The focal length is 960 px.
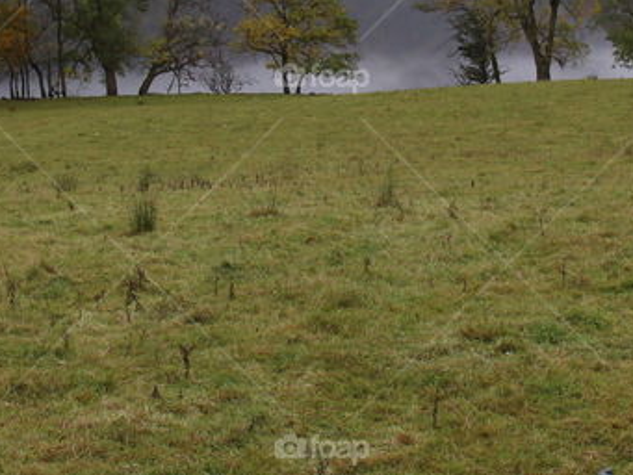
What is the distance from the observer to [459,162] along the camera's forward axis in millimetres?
22165

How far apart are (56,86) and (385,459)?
55.2 metres

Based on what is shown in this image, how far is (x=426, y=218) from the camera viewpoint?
14968 millimetres

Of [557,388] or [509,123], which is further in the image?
[509,123]

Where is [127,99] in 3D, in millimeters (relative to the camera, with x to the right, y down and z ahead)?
(-9376, -6878, 46760)

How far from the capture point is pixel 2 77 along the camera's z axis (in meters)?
53.5

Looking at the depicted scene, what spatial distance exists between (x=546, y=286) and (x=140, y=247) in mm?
5458

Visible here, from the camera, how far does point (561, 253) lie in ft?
41.2

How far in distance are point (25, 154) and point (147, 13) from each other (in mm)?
33053

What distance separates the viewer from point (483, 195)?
17.1m

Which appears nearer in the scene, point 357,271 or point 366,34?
point 357,271

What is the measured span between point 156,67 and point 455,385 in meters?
49.4

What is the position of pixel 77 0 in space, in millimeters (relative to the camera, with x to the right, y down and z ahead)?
(-13389, -13228, 52059)

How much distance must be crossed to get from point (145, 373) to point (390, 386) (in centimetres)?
216

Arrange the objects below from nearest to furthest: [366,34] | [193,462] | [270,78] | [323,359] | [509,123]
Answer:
[193,462]
[323,359]
[509,123]
[366,34]
[270,78]

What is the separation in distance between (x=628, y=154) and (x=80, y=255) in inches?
541

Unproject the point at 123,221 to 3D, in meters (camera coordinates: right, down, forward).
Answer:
(-3.03, -0.27, 15.02)

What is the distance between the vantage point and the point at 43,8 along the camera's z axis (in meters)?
53.2

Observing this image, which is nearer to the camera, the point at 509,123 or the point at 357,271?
the point at 357,271

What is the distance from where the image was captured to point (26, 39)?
156 ft

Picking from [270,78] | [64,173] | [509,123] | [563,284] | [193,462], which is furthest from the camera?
[270,78]

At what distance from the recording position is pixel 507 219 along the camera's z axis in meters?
14.7

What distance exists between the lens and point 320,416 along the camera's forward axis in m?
7.79
